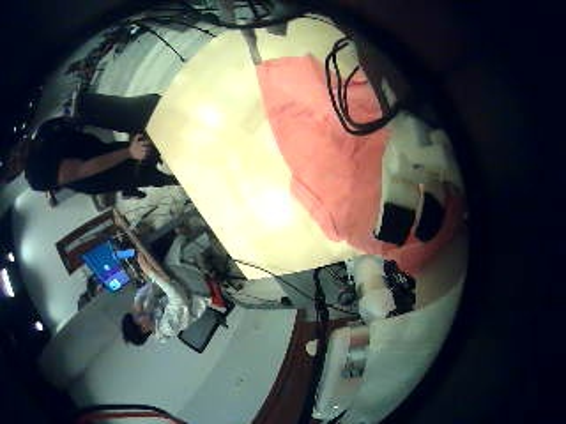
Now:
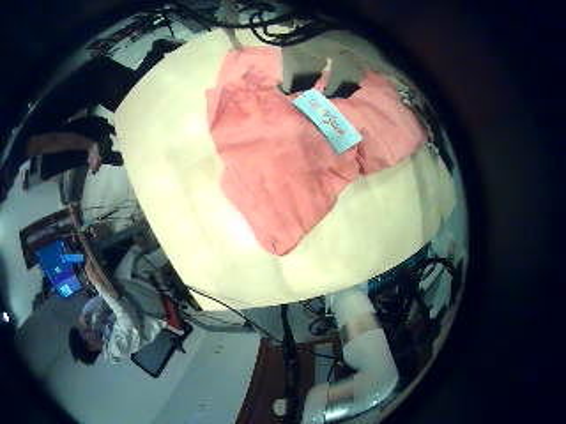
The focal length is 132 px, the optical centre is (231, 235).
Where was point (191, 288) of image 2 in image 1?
[239, 261]
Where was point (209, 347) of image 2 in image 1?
[248, 323]
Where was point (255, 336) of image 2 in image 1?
[291, 312]
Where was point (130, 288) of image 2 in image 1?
[179, 272]
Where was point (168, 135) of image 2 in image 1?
[209, 145]
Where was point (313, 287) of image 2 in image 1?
[335, 252]
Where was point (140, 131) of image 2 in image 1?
[181, 143]
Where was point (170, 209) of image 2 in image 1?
[219, 201]
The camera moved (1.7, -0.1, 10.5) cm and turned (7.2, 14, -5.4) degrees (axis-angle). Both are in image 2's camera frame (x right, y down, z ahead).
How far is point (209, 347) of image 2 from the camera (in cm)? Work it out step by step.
Same point in image 1: (248, 323)
Lens distortion: too large to triangulate
Depth ~ 143.1 cm
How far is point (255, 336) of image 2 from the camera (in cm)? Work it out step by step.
Same point in image 1: (291, 312)
Lens distortion: too large to triangulate
Depth ~ 137.9 cm
